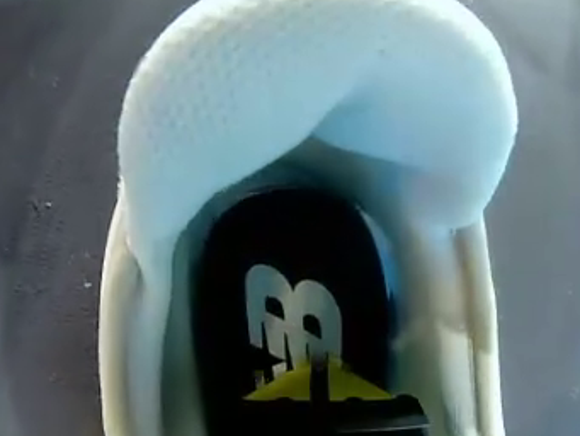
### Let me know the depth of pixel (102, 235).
~0.132 meters.

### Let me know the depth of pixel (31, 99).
~0.133 meters.

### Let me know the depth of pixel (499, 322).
~0.156 meters.

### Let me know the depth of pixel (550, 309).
~0.163 meters.

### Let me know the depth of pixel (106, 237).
~0.132 meters.

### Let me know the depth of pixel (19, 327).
~0.119 meters.

